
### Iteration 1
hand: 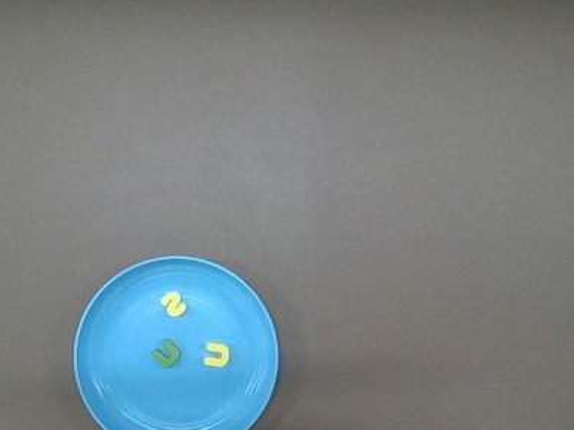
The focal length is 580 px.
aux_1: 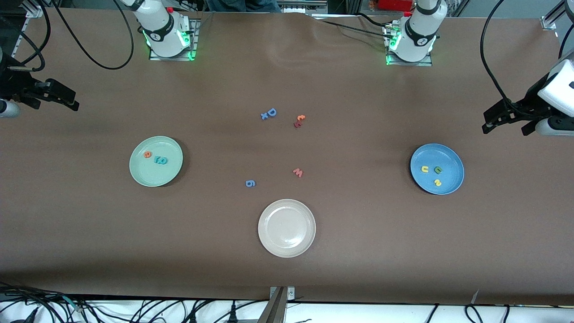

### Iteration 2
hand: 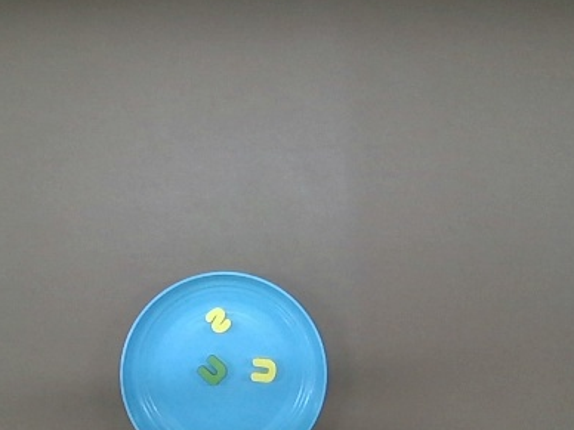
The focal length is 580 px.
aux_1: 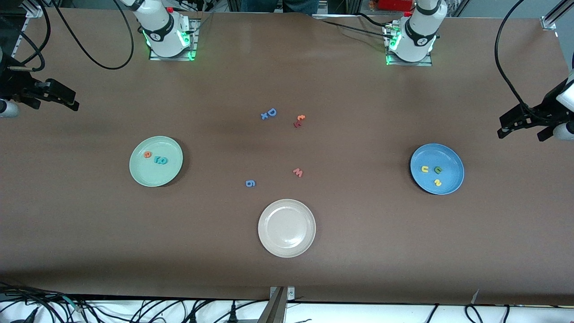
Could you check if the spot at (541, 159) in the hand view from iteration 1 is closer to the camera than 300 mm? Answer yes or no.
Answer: No
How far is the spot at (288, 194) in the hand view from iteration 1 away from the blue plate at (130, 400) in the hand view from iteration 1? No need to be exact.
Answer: 261 mm
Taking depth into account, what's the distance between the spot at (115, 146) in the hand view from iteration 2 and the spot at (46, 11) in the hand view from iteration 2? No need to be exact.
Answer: 154 mm
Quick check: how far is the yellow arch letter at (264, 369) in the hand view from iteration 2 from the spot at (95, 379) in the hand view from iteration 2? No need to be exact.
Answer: 168 mm
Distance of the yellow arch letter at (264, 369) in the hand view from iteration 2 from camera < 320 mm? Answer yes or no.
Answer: No
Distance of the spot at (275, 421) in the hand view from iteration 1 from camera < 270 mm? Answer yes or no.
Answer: No
